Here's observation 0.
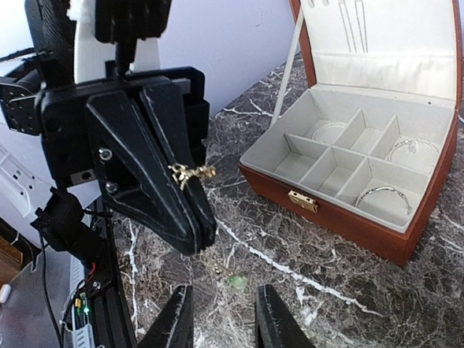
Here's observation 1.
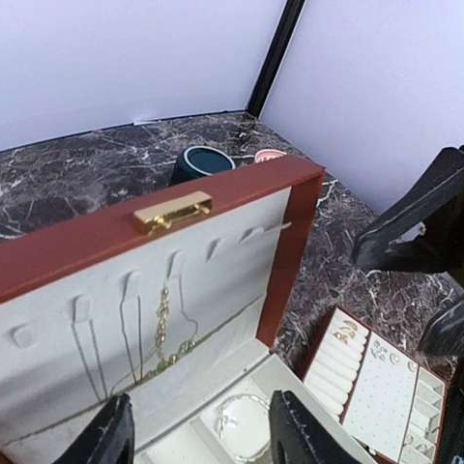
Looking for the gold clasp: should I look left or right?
Left
